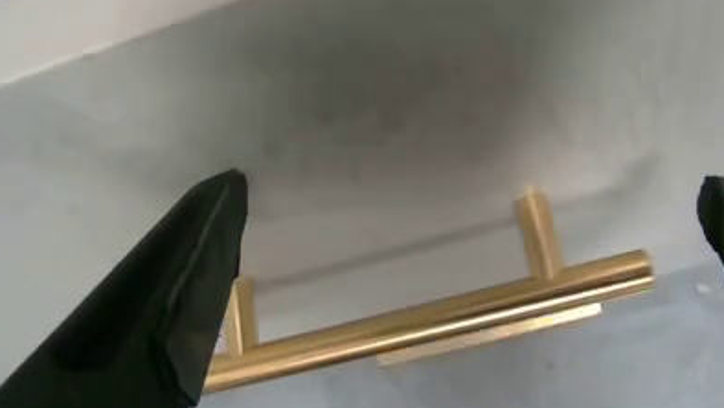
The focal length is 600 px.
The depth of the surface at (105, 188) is 16.2 cm.
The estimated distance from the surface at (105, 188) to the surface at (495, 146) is 10.6 cm.
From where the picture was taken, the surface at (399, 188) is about 18.7 cm away.
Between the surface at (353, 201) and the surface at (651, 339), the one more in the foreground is the surface at (353, 201).
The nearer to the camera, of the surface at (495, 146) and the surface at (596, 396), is the surface at (495, 146).
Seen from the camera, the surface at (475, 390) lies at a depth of 60.0 cm.
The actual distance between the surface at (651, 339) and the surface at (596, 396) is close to 7.7 cm.
